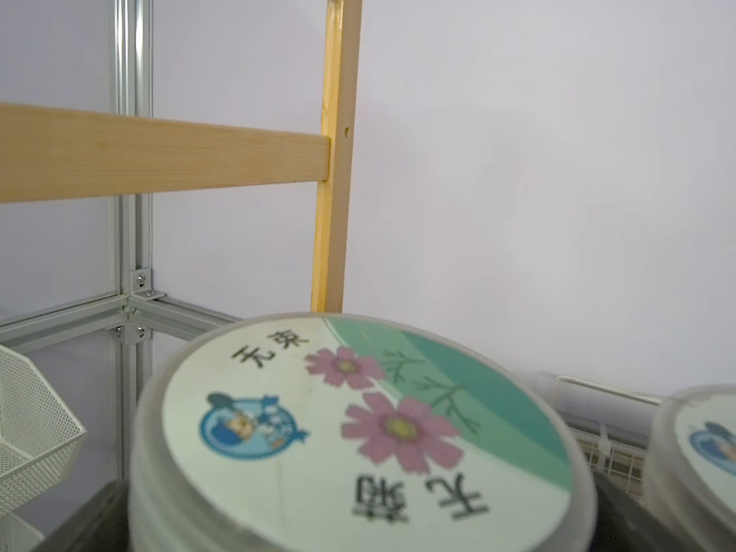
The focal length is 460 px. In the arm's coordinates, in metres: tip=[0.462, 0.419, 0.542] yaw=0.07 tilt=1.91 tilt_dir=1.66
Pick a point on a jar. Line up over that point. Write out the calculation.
Jar: at (362, 489)
Spot straight below the gripper: (355, 501)
Gap right in the picture ≈ -0.001 m
Gap up in the picture ≈ -0.023 m, ignoring height (the point only appears above the landing spot because of the viewpoint)
Picture right, in the arm's axes = (cos(yaw), sin(yaw)) = (cos(0.07), sin(0.07)) = (0.998, 0.070)
Picture up, in the arm's axes = (-sin(yaw), cos(yaw)) = (-0.070, 0.998)
Move = gap right · picture right + gap up · picture up = -0.001 · (0.998, 0.070) + (-0.023) · (-0.070, 0.998) = (0.001, -0.023) m
Target = tip + move = (0.462, 0.419) + (0.001, -0.023) = (0.463, 0.396) m
Length of the move = √(0.001² + (-0.023)²) = 0.023 m
Lined up already (within 0.02 m)? 0.023 ≥ 0.02, so no
